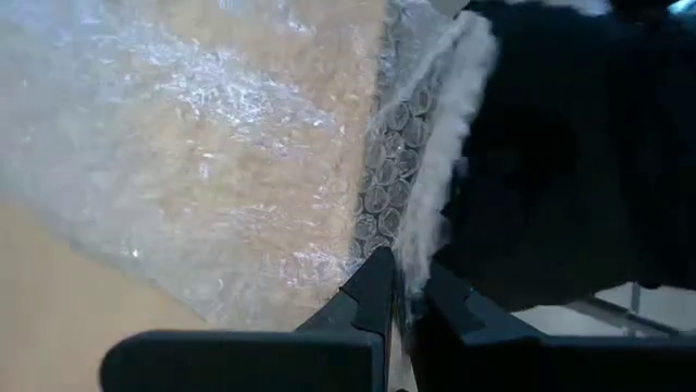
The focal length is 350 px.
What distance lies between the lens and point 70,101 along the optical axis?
8.33 inches

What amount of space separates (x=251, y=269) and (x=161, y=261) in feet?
0.199

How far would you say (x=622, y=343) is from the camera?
1.31 inches

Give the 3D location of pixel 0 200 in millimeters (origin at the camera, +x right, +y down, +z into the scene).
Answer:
(-201, 1, 200)

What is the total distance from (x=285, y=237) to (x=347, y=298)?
0.207m

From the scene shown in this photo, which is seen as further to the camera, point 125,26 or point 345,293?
point 125,26

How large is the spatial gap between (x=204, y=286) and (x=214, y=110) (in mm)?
125

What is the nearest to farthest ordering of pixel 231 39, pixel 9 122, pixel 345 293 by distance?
pixel 345 293 < pixel 9 122 < pixel 231 39

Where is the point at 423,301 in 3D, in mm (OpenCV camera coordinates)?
(15, 21, 71)

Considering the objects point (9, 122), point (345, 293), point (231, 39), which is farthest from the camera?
point (231, 39)

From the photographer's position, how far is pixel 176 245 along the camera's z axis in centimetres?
24.0

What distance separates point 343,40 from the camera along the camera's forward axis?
11.24 inches

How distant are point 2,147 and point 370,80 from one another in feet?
0.809

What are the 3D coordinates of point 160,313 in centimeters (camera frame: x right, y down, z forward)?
(-13.0, 7.7, 23.8)

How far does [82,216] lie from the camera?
0.709 ft

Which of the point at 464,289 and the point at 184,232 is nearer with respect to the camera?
the point at 464,289

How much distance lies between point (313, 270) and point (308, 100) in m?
0.134

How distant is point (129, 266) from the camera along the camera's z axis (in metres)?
0.229

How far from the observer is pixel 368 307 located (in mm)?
66

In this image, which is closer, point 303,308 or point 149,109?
point 149,109

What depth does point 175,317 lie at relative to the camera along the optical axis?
242mm

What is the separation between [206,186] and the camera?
247 mm

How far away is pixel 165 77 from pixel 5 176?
4.19 inches
